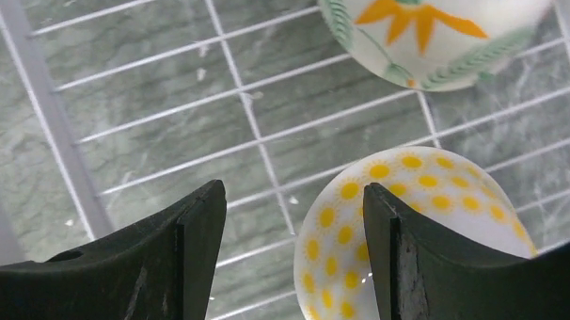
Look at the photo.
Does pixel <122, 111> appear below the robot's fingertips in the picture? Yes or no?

no

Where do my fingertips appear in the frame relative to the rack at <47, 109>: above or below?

below

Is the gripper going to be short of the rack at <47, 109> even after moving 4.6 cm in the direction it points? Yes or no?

yes

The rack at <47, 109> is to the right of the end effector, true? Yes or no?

no

